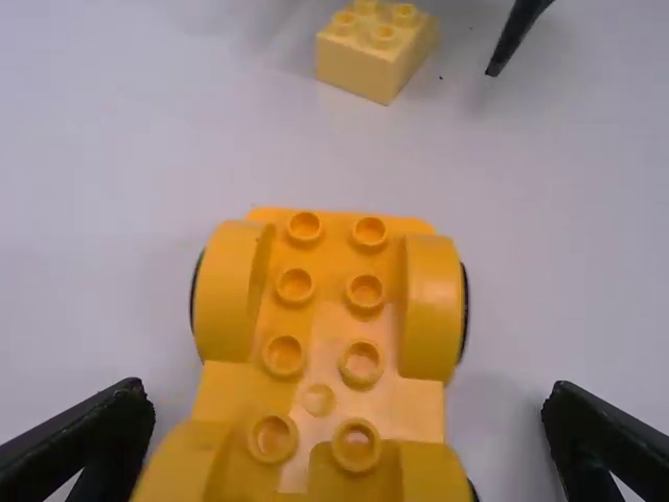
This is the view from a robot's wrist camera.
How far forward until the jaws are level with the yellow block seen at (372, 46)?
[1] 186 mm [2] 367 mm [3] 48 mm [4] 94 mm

4

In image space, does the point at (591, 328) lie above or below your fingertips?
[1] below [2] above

2

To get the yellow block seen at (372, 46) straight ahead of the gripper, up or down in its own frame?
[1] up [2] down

1

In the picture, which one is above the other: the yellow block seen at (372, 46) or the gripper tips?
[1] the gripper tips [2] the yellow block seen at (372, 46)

2

